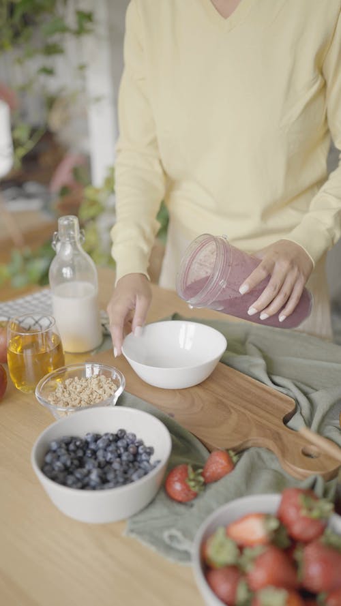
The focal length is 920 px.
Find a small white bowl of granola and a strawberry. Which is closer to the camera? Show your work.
Small white bowl of granola: at (80, 388), depth ≈ 111.4 cm
Strawberry: at (257, 530), depth ≈ 83.3 cm
Comparison: 83.3 < 111.4
Closer to the camera: strawberry
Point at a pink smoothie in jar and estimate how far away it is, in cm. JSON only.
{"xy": [224, 281], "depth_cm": 113.0}
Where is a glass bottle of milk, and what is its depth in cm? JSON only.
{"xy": [74, 290], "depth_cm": 129.2}
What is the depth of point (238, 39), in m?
1.26
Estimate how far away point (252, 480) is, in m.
0.99
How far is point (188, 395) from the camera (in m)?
1.13
